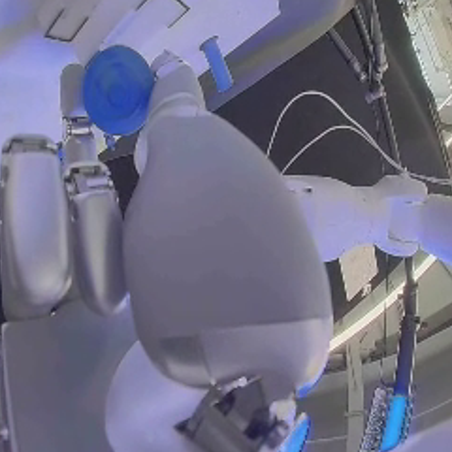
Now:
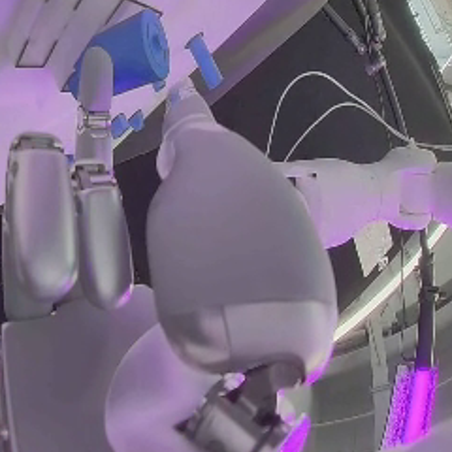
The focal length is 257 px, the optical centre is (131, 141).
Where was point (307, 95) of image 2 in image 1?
[308, 113]
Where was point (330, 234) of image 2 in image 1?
[323, 249]
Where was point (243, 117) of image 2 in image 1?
[243, 128]
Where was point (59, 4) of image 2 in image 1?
out of view
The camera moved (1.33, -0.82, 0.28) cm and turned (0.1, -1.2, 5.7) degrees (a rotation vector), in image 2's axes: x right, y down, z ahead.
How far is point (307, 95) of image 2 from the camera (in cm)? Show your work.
In image 1: (308, 113)
Lens distortion: too large to triangulate
Depth by eye: about 60.9 cm
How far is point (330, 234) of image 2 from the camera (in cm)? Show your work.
In image 1: (323, 249)
Lens distortion: too large to triangulate
Depth by eye: about 30.3 cm
